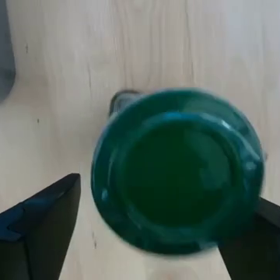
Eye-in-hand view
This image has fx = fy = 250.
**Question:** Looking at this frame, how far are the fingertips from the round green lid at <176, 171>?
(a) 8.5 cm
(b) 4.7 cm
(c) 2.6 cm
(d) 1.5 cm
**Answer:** b

